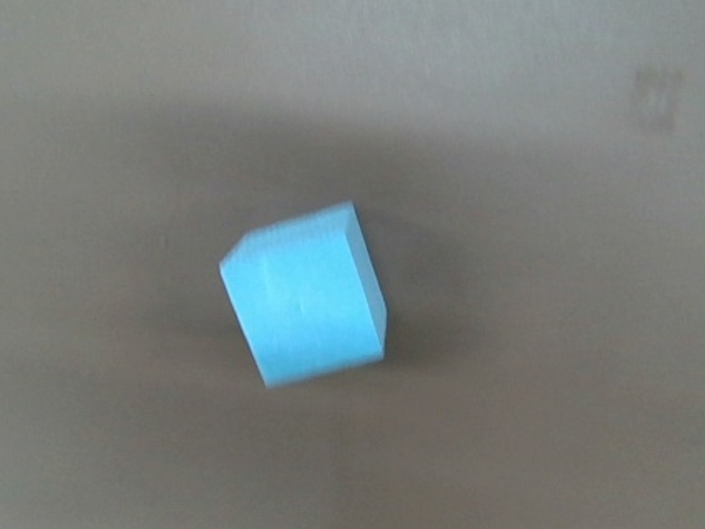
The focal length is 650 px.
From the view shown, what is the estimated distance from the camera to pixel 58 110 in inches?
12.89

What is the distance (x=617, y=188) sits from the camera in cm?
32.6

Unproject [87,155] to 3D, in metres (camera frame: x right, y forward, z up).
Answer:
(-0.139, 0.334, 0.057)

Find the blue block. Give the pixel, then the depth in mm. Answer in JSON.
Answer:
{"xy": [304, 315], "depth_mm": 287}

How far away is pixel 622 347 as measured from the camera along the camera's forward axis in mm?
351

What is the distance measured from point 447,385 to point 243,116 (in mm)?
182

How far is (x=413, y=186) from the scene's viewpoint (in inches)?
13.04

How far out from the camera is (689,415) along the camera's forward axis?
36.1cm

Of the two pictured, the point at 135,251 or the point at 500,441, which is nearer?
the point at 135,251

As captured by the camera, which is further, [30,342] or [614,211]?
[30,342]

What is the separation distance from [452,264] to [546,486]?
0.497 ft

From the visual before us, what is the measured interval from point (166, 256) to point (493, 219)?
0.17 metres

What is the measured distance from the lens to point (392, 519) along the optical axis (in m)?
0.39

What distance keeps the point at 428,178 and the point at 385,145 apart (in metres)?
0.03

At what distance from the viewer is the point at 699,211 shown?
32.8cm

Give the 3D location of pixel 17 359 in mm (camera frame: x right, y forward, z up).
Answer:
(-203, 373, -57)

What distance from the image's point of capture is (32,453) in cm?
39.3
